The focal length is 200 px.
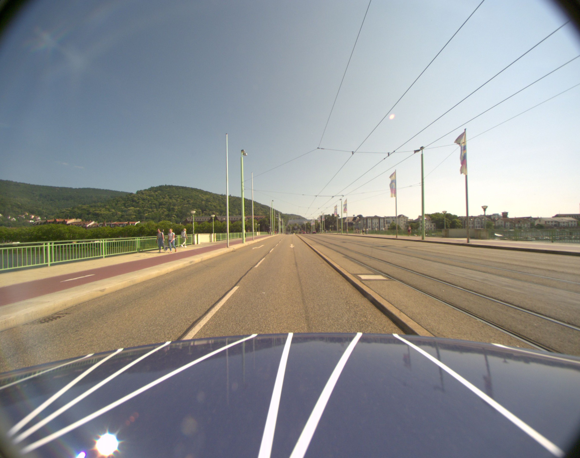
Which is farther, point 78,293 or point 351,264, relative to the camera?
point 351,264

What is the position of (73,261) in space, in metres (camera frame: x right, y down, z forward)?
(-10.10, 1.40, 9.43)

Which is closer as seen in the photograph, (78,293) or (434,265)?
(78,293)

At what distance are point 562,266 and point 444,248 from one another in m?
7.92

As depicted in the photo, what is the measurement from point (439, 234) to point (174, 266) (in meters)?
31.3

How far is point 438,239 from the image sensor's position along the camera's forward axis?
23773 millimetres

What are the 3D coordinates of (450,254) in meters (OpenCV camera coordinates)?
(9.50, 1.36, 12.14)

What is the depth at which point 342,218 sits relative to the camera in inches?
2441

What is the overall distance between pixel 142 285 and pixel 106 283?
0.99 metres

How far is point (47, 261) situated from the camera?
8490 millimetres

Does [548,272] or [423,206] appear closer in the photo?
[548,272]

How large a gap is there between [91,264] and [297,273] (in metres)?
10.1

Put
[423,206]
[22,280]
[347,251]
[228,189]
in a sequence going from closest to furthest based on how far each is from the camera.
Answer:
[22,280]
[347,251]
[228,189]
[423,206]

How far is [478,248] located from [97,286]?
74.7 feet

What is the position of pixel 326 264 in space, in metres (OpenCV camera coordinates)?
(1.60, 1.53, 9.30)

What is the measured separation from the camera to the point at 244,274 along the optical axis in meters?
7.98

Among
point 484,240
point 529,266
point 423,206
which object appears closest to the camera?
point 529,266

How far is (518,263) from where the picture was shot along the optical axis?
29.3 feet

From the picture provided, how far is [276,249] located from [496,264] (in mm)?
13559

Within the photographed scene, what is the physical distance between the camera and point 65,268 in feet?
28.8

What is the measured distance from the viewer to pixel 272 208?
203 feet

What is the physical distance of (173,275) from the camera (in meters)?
8.28

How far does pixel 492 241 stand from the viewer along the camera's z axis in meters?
19.2
